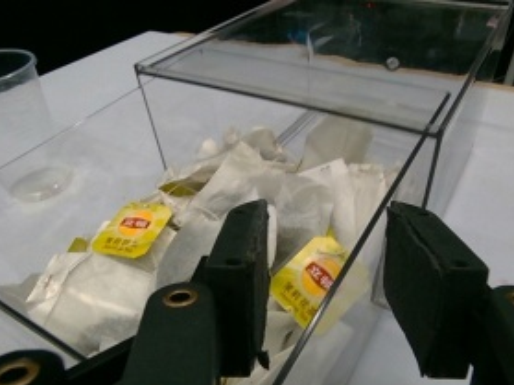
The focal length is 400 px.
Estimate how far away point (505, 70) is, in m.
1.606
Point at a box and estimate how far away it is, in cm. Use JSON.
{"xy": [312, 105], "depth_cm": 16.1}
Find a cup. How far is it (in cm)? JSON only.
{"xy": [8, 102], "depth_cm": 25.8}
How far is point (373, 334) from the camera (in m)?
0.206
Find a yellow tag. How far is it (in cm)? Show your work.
Pixel: (128, 234)
Opposite edges: (112, 254), (156, 204)
Apparent size = √((156 − 112)² + (254 − 204)²) = 67 px
Actual size ≈ 3.1 cm
Depth = focal length × actual size ÷ apparent size = 400 × 3.1 ÷ 67 = 18.5 cm
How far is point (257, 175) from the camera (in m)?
0.194
